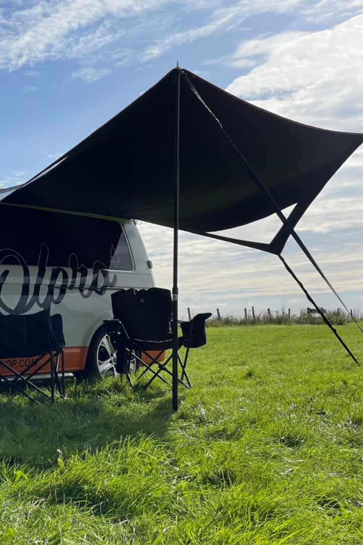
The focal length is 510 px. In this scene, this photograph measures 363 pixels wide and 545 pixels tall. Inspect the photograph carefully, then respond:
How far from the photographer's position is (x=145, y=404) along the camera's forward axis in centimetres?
434

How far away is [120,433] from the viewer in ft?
10.9

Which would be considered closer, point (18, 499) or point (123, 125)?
point (18, 499)

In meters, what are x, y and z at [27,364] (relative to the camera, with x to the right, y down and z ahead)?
(-1.51, 0.90, 5.04)

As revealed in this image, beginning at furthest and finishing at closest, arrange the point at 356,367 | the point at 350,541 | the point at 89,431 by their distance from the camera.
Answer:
1. the point at 356,367
2. the point at 89,431
3. the point at 350,541

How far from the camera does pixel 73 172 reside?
4.86 metres

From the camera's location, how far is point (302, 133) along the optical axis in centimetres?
465

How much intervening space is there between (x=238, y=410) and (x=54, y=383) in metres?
1.79

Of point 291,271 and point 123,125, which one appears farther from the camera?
point 291,271

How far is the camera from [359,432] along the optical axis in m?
3.37

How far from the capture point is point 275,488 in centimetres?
241

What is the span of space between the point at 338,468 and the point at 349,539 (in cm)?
81

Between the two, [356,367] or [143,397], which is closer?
[143,397]

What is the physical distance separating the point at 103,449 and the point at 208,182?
3211 mm

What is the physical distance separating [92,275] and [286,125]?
2569mm

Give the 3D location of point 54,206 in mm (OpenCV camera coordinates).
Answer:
(-1379, -713, 5562)

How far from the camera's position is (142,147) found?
4.60m

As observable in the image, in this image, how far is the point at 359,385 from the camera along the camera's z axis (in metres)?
4.84

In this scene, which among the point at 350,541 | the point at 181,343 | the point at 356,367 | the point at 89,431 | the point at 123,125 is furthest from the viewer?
the point at 356,367

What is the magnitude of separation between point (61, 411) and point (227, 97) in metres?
2.78

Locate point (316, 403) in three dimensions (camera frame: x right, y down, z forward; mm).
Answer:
(1062, 1034, 4043)

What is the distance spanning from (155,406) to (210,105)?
2494mm

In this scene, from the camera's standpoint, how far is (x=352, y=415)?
3.72 meters
